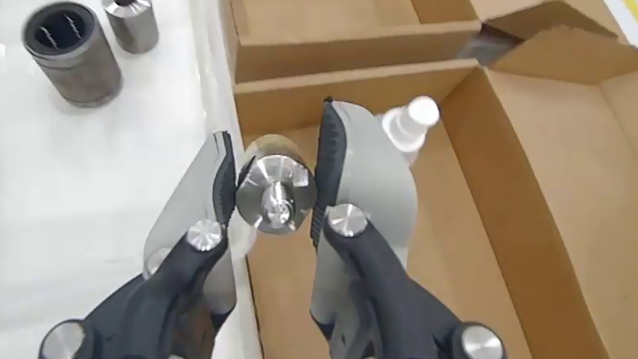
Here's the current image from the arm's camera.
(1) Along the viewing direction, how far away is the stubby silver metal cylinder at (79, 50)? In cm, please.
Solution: It's roughly 25.9 centimetres from the lens.
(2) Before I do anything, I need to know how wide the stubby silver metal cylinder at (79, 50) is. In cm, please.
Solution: Best guess: 5.1 centimetres.
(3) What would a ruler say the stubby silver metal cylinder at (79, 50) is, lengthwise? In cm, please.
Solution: Roughly 8.1 centimetres.
